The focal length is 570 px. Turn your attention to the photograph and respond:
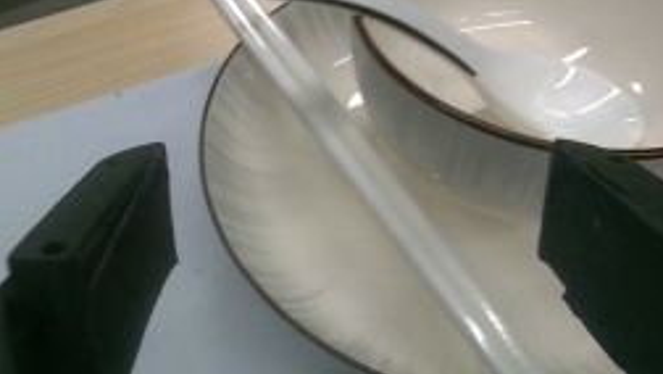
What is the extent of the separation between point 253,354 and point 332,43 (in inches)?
5.02

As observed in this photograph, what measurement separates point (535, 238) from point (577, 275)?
0.105m

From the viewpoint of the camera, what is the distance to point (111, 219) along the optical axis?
0.075m

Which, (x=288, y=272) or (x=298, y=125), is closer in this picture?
(x=288, y=272)

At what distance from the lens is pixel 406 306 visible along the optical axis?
0.180 metres

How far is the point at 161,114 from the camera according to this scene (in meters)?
0.232

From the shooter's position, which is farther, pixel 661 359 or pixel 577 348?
pixel 577 348

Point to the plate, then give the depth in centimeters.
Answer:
[295, 259], 18.3 centimeters

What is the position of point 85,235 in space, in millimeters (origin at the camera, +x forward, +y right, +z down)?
(70, -30, 6)

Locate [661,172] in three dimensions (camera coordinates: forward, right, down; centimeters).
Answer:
(13.4, 7.5, -0.4)

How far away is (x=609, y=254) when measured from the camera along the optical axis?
83mm

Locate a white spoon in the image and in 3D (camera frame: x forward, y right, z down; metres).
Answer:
(482, 64), at (0.174, 0.046, -0.037)

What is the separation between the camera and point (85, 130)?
226mm

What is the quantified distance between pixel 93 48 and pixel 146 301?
0.796 feet

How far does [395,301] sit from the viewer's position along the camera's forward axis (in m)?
0.181

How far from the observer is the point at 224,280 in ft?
0.619

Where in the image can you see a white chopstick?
(403, 219)

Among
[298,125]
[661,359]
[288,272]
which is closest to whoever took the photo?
[661,359]

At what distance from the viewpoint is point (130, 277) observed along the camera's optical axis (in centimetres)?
8.1

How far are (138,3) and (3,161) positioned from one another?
0.446 ft

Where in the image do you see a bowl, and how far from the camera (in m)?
(585,38), 0.202 m
